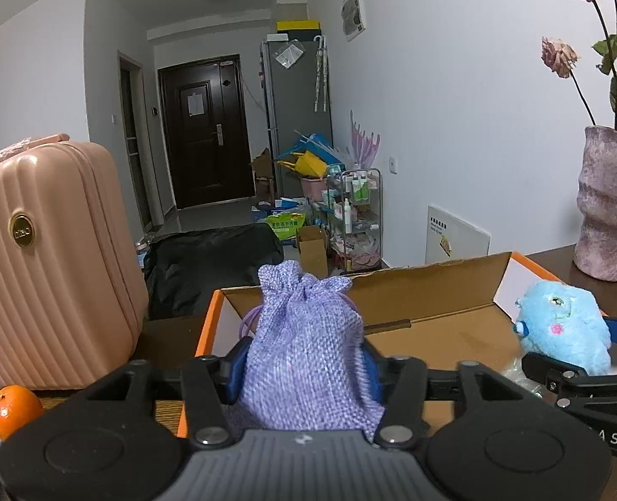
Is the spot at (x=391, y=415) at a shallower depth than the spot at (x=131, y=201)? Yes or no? yes
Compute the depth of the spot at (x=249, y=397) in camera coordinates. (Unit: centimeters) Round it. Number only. 10
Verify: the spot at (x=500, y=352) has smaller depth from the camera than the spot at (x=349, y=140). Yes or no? yes
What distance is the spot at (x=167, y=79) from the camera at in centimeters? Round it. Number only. 365
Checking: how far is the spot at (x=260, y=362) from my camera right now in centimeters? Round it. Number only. 11
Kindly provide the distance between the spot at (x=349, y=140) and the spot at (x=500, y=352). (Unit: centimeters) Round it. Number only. 226
